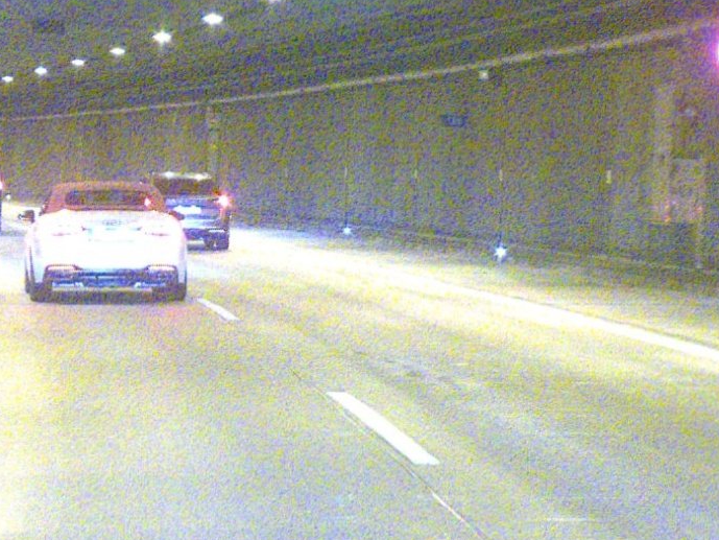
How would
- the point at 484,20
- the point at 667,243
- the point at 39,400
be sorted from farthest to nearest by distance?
the point at 484,20 → the point at 667,243 → the point at 39,400

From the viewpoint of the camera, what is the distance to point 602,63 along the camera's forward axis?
199ft

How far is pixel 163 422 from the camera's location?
70.7ft

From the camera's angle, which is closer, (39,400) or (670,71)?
(39,400)

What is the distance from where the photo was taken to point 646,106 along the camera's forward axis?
56.4 meters

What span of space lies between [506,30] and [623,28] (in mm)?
8969

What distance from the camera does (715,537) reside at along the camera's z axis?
15.1 metres

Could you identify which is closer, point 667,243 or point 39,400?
point 39,400

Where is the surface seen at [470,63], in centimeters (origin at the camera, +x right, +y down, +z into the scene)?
(229, -426, 7425)

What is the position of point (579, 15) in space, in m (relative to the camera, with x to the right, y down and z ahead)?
(3.70, -4.24, 60.12)

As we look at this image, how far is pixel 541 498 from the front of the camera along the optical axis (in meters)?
16.9

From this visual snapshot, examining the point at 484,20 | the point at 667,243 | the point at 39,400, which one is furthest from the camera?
the point at 484,20

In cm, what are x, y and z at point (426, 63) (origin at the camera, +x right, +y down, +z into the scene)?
(147, -453, 7892)

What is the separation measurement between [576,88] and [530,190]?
5067mm

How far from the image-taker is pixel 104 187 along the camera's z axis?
41.0 meters

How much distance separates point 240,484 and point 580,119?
45307 millimetres

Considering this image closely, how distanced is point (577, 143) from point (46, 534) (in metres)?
48.1

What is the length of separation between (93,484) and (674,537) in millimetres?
3396

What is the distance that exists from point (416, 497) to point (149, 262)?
23037mm

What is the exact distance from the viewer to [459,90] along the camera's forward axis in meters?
76.2

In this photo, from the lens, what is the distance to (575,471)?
60.4 feet

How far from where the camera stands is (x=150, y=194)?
40.0 metres
